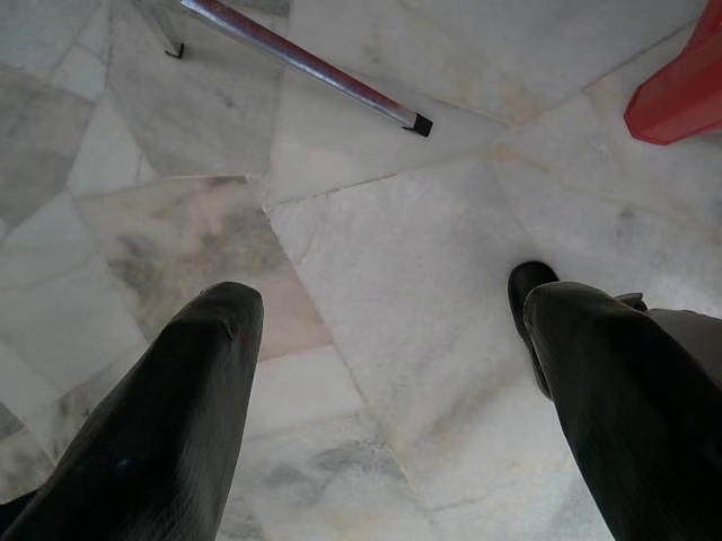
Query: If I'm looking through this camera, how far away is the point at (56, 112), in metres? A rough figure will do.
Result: Approximately 0.79 metres.
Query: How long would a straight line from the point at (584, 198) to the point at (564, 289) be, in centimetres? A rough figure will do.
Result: Approximately 57 centimetres.
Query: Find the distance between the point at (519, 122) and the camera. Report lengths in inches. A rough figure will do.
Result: Approximately 24 inches.
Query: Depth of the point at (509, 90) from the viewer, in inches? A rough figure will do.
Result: Approximately 24 inches.
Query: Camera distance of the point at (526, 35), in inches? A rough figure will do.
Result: Approximately 23 inches.
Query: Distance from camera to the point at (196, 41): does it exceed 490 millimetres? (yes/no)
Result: Yes.
